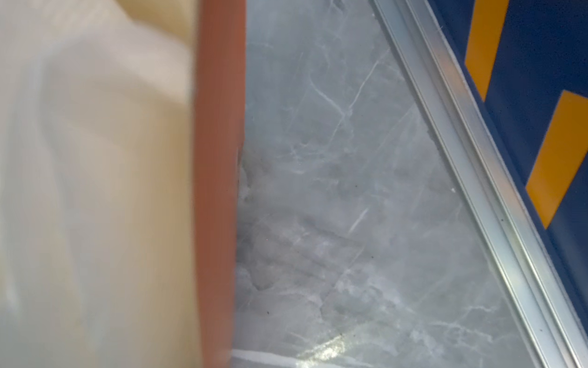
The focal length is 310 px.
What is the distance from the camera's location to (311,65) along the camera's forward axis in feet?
0.54

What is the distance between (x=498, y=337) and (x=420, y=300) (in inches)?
1.58

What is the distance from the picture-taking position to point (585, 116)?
0.610ft

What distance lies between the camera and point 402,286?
0.521 ft

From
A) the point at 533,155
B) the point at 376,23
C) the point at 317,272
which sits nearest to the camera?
the point at 317,272

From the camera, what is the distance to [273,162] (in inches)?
6.08

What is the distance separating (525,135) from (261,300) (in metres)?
0.18

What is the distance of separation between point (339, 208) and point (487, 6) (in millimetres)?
141

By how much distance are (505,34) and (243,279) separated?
190 millimetres

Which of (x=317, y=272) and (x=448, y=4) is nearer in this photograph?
(x=317, y=272)

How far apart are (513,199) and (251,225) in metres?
0.17

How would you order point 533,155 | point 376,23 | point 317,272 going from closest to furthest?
point 317,272, point 376,23, point 533,155

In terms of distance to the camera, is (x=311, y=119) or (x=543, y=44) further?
(x=543, y=44)

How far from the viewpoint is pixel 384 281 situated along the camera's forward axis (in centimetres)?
15.7

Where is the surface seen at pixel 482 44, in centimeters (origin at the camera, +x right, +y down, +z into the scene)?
(10.7, -7.6, 21.8)

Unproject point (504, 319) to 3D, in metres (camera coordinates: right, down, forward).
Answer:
(0.097, 0.061, 0.167)

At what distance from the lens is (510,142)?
0.747 ft

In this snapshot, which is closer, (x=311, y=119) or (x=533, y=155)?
(x=311, y=119)

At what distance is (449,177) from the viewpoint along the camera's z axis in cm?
17.0

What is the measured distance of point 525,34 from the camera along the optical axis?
0.641 ft

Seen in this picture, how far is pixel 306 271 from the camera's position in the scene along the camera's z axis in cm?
15.1

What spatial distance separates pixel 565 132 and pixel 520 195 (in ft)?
0.16

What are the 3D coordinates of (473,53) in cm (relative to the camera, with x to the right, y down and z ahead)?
(10.6, -7.3, 22.5)
